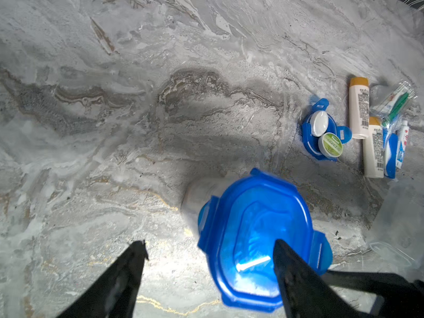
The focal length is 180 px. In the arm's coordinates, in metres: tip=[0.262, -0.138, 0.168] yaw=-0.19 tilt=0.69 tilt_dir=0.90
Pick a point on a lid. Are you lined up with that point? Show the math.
Lid: pixel (256, 234)
Spot straight below the gripper: (199, 240)
Offset right in the picture ≈ 0.039 m
Offset up in the picture ≈ 0.000 m
Picture right, in the arm's axes = (cos(yaw), sin(yaw)) = (cos(-0.19), sin(-0.19)) = (0.982, -0.189)
Picture up, in the arm's axes = (-sin(yaw), cos(yaw)) = (0.189, 0.982)
Move = offset right * picture right + offset up * picture up = 0.039 * (0.982, -0.189) + 0.000 * (0.189, 0.982) = (0.038, -0.007) m
Goal = tip + move = (0.262, -0.138) + (0.038, -0.007) = (0.300, -0.145) m
Length of the move = sqrt(0.038^2 + (-0.007)^2) = 0.039 m
Lined up (within 0.02 m)? 0.039 >= 0.02, so no
